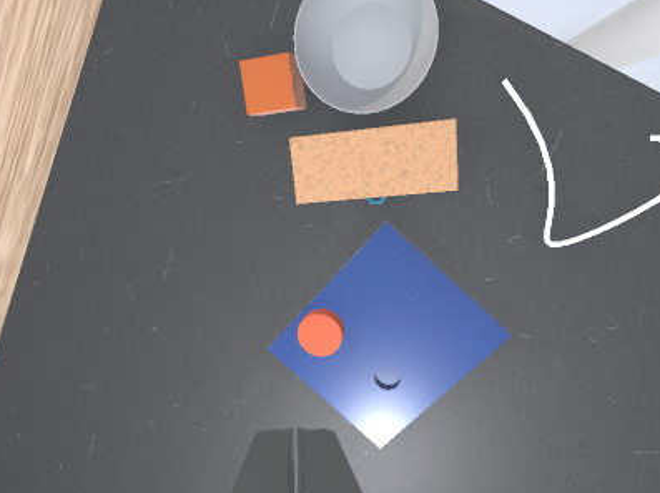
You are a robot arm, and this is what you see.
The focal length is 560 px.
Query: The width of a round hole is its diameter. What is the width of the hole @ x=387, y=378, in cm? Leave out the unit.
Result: 3.0
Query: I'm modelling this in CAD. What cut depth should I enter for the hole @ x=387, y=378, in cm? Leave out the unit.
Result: 1.5
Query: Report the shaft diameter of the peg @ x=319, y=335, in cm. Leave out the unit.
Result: 5.1
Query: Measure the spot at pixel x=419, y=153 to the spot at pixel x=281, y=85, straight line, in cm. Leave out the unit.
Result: 19.1
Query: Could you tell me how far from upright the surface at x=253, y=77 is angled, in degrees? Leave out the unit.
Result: 90
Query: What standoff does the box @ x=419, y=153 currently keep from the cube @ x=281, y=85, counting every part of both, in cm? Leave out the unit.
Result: 3.4
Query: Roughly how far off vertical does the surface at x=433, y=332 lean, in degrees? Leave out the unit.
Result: 90
